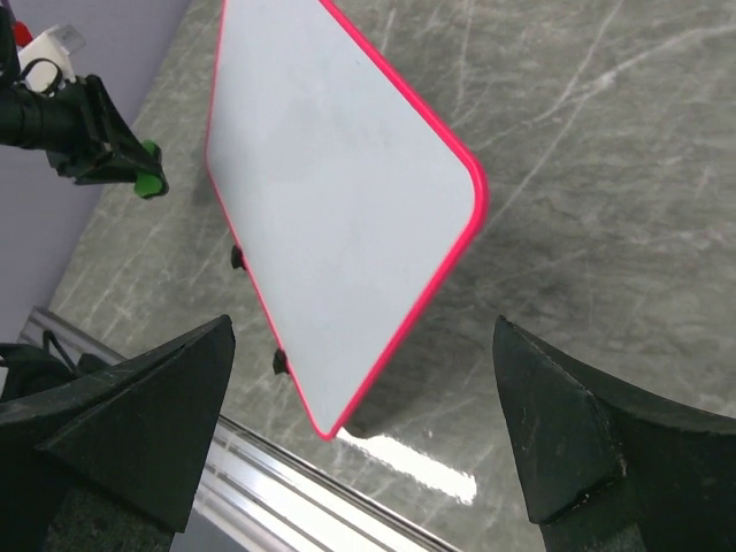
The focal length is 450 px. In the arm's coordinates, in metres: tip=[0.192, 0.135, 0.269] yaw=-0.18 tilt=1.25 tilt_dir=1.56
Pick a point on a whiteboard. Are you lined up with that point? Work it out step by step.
Whiteboard: pixel (353, 198)
Spot straight below the gripper: (524, 388)
Gap right in the image ≈ -0.072 m
Gap up in the image ≈ 0.119 m
Image right, in the arm's axes = (cos(yaw), sin(yaw)) = (cos(-0.18), sin(-0.18)) = (0.984, -0.179)
Image up, in the arm's axes = (-sin(yaw), cos(yaw)) = (0.179, 0.984)
Move = gap right × image right + gap up × image up = -0.072 × (0.984, -0.179) + 0.119 × (0.179, 0.984) = (-0.050, 0.130) m
New position = tip + move = (0.192, 0.135) + (-0.050, 0.130) = (0.142, 0.265) m
Distance to move = √((-0.050)² + 0.130²) = 0.139 m
Lined up (within 0.02 m)? 0.139 ≥ 0.02, so no
